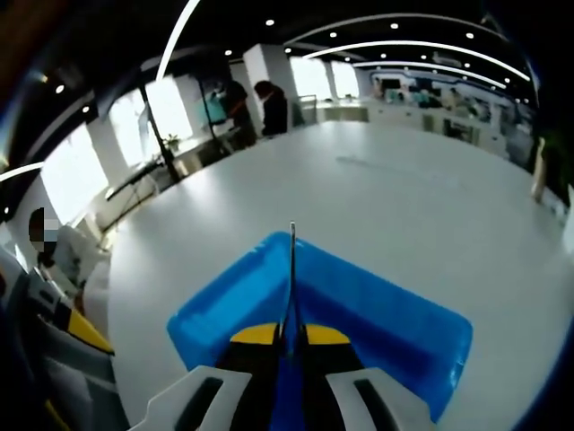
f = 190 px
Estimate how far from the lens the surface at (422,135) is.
Seen from the camera, the surface at (422,135) lies at a depth of 21.9 in.
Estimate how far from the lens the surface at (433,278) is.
Seen from the camera, the surface at (433,278) lies at a depth of 5.7 in.
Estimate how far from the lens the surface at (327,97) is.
Seen from the camera, the surface at (327,97) lies at a depth of 158.4 in.
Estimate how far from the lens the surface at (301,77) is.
Seen from the camera, the surface at (301,77) lies at a depth of 133.6 in.
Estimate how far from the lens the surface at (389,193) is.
Seen from the camera, the surface at (389,193) lies at a depth of 10.8 in.
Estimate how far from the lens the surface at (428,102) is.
Seen from the camera, the surface at (428,102) lies at a depth of 106.9 in.
